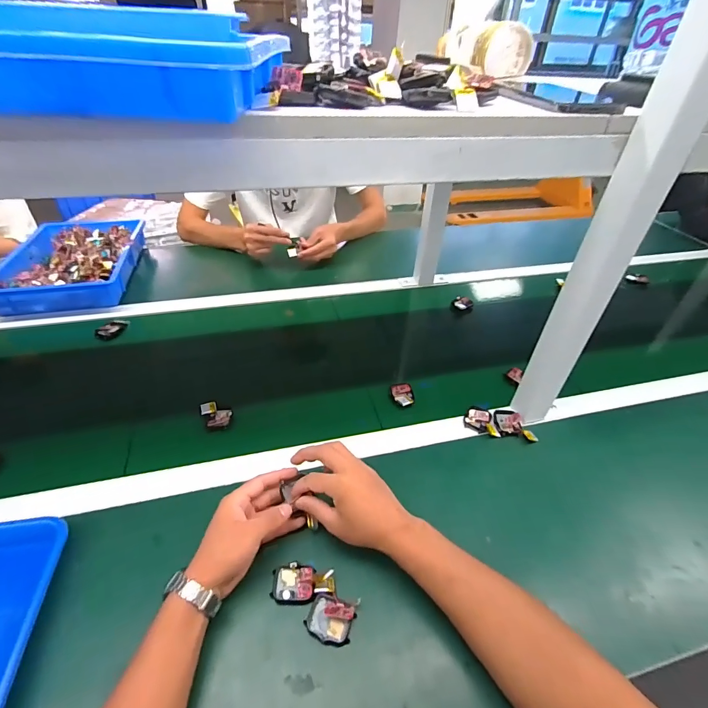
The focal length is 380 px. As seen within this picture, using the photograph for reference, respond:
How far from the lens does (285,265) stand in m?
1.028

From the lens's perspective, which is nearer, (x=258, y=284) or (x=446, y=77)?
(x=446, y=77)

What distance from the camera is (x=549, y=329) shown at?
0.519 m

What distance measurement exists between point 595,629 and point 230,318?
765mm

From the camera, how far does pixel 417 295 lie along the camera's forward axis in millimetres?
938

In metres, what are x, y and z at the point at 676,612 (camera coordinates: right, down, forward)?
(0.342, 0.274, 0.408)

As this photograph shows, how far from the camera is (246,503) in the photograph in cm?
42.4

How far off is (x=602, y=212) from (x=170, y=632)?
59.5 cm

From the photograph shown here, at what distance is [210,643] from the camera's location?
0.368 m

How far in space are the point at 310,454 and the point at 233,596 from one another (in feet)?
0.533

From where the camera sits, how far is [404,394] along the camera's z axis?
0.628m

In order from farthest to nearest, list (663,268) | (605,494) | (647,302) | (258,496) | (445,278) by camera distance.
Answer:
(647,302) > (663,268) > (445,278) > (605,494) > (258,496)

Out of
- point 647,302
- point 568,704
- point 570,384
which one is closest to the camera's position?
point 568,704

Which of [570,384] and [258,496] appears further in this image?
[570,384]

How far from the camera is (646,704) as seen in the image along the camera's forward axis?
303 mm

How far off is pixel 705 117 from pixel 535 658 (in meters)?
0.489

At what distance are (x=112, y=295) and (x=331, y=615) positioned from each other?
0.714m

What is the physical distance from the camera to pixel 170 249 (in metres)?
1.047

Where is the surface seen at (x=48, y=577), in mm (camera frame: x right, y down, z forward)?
(-312, 228, 392)

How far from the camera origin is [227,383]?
0.826m

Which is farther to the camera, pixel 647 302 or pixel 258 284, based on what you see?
pixel 647 302

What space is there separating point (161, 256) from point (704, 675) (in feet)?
6.425

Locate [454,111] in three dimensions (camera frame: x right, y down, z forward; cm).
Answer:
(9.0, -21.7, 34.4)
